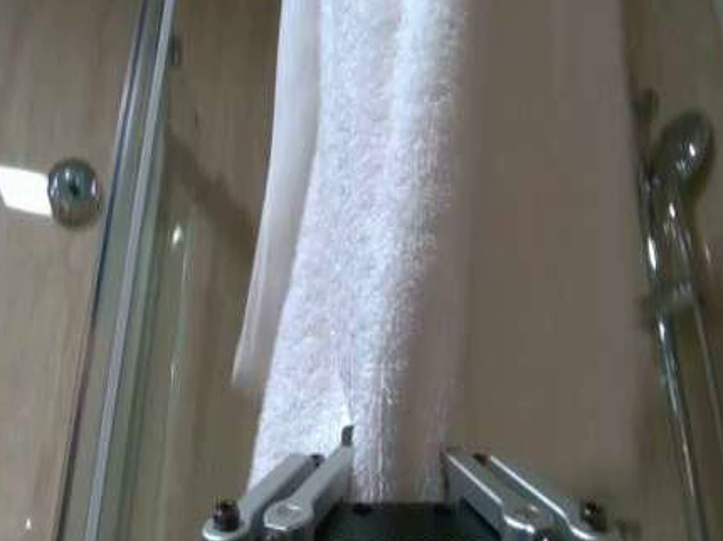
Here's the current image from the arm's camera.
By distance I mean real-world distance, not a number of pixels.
line length the point at 5,81 to the point at 668,388: 128.8cm
depth reading for the point at 5,81: 107.6cm
dist the point at 14,153 to the point at 32,427: 40.5cm
the point at 29,209 range from camera: 102.1cm
